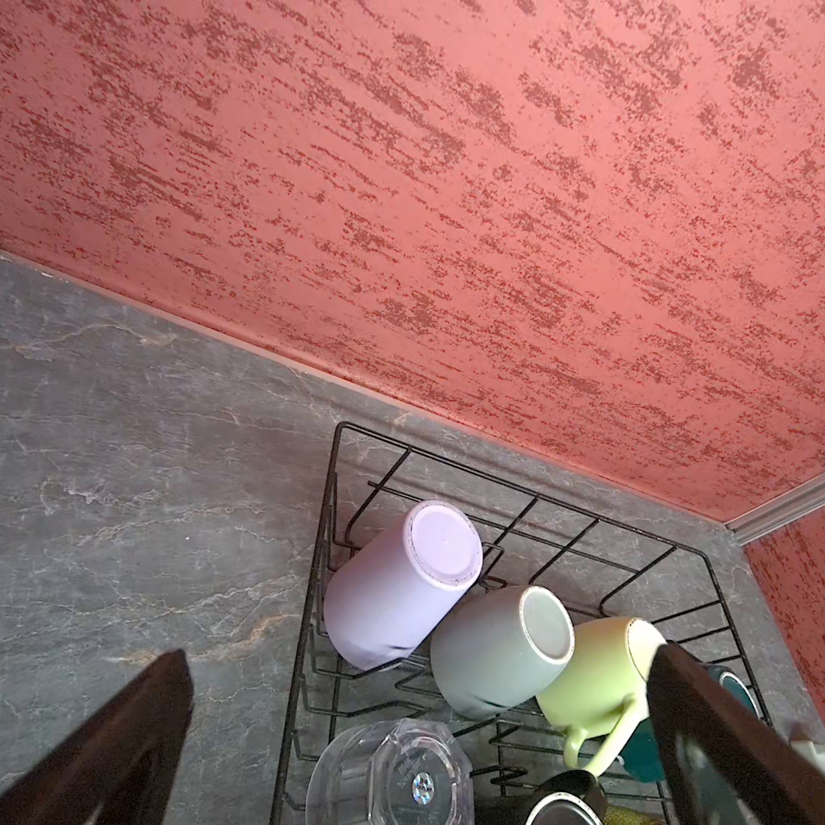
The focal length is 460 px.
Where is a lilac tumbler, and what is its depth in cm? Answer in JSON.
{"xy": [400, 584], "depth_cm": 30.4}
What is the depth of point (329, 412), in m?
0.53
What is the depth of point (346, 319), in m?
0.53
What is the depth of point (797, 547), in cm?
80.0
